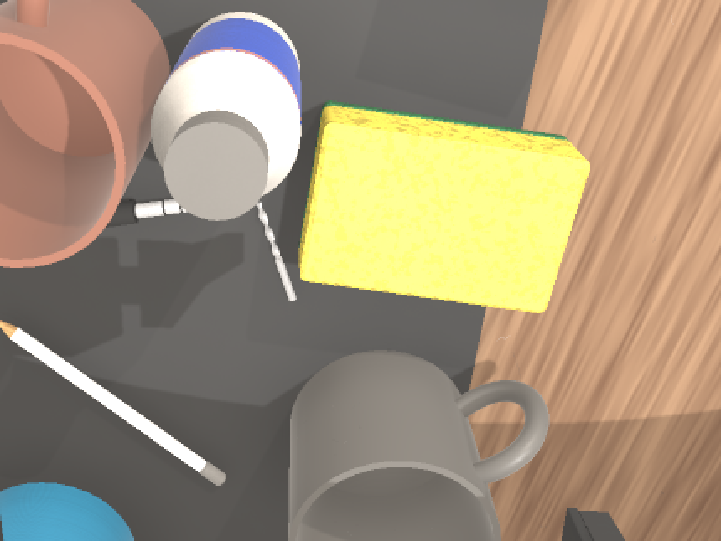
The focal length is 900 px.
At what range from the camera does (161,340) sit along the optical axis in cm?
42.2

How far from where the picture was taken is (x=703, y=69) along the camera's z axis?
0.382 metres

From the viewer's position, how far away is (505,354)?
0.437 m

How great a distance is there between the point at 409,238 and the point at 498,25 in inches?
3.67

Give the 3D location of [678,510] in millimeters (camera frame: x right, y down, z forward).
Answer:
(167, 127, 485)

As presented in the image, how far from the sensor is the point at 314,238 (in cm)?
36.5

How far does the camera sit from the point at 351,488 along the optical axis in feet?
1.513

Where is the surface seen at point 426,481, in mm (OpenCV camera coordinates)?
(34, 108, 462)

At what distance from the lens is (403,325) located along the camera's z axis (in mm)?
426

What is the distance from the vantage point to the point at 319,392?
41.7 cm

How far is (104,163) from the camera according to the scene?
0.364m

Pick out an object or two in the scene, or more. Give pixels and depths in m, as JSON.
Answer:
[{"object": "plug", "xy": [143, 210], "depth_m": 0.384}, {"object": "sponge", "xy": [438, 206], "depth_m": 0.362}, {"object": "bottle", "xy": [228, 116], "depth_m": 0.258}, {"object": "pencil", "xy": [113, 402], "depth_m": 0.428}, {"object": "mug", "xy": [22, 119], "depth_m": 0.368}]
